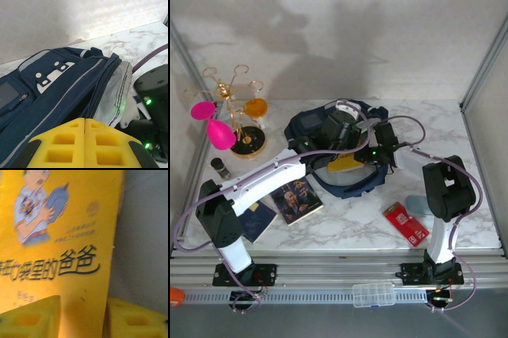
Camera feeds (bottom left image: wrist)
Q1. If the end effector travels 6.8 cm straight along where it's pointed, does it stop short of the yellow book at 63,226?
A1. No

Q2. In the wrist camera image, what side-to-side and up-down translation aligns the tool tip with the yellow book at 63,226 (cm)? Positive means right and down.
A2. (-1.5, -3.6)

